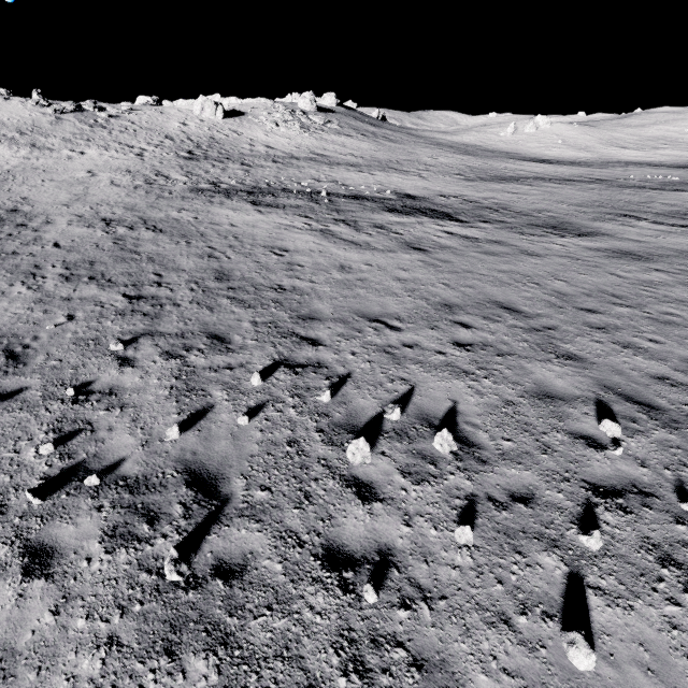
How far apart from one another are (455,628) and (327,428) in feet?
10.5

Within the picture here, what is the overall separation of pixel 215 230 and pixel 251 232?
1631mm

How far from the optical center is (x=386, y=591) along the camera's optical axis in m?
3.99

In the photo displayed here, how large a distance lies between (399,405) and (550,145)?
81778mm

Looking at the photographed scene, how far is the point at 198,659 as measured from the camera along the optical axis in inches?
136

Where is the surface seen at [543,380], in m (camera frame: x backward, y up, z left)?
(-7.39, -0.77, -4.29)

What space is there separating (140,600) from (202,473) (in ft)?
5.41

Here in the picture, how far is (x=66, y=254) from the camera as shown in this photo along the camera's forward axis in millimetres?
12531

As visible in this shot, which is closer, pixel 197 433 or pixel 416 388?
pixel 197 433

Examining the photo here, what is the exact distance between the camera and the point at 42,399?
6.45m

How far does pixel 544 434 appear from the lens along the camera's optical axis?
608 cm

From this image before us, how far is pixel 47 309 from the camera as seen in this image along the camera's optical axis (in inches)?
363

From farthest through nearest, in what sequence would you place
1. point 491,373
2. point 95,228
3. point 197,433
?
1. point 95,228
2. point 491,373
3. point 197,433

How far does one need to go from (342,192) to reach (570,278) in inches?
673

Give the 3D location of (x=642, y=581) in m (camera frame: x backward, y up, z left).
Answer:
(-4.16, -2.86, -3.60)

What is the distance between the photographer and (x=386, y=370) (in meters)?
7.52

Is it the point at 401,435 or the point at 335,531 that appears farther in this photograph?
the point at 401,435

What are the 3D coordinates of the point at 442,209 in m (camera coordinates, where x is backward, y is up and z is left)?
(-21.25, 8.33, -6.08)

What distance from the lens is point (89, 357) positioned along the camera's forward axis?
7.55 meters

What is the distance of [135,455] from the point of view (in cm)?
546

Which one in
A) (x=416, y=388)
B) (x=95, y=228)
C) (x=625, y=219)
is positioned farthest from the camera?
(x=625, y=219)

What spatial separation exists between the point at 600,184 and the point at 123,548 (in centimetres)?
4108

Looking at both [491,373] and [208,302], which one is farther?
[208,302]
